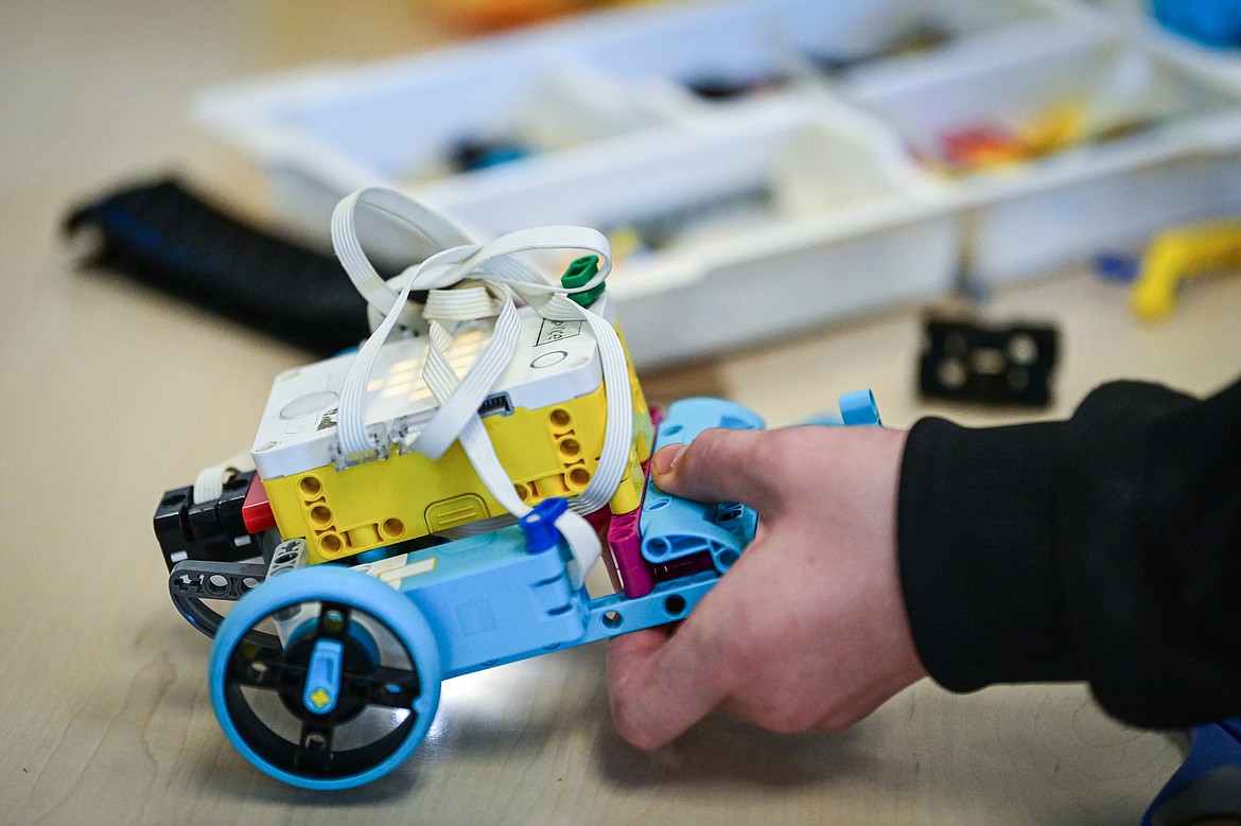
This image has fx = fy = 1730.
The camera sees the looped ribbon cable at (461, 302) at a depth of 46.5cm.
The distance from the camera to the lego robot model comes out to 45.0cm.
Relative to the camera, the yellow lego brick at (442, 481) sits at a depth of 44.6cm.
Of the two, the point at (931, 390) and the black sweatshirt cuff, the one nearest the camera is the black sweatshirt cuff.
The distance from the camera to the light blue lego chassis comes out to 43.5cm.
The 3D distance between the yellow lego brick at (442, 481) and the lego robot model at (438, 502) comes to 0.7cm.
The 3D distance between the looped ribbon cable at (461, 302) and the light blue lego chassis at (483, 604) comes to 8.4cm.
